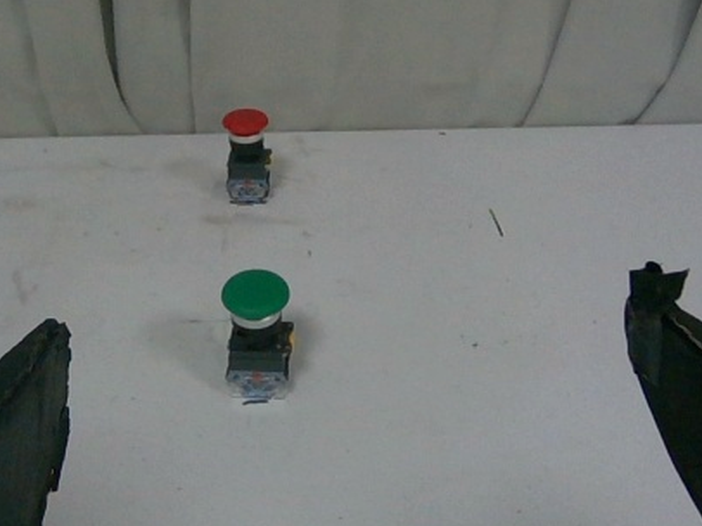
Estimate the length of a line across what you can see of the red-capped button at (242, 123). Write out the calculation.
Actual size ≈ 3.8 cm
Edges: (222, 123), (267, 123)
Size in the image = 267 − 222 = 45 px
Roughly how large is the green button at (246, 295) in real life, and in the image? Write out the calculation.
Actual size ≈ 3.7 cm
Edges: (222, 295), (287, 295)
Size in the image = 287 − 222 = 65 px
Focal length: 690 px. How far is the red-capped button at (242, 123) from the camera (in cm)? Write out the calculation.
Depth = focal length × actual size ÷ size in the image = 690 × 3.8 ÷ 45 = 58.3 cm
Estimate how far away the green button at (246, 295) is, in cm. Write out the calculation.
Depth = focal length × actual size ÷ size in the image = 690 × 3.7 ÷ 65 = 39.3 cm
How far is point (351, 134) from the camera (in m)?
0.708
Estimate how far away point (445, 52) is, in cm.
65.0
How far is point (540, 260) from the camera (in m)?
0.528
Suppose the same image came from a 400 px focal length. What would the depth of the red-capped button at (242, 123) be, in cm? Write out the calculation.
Depth = focal length × actual size ÷ size in the image = 400 × 3.8 ÷ 45 = 33.8 cm
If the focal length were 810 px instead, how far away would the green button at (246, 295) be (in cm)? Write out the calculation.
Depth = focal length × actual size ÷ size in the image = 810 × 3.7 ÷ 65 = 46.1 cm
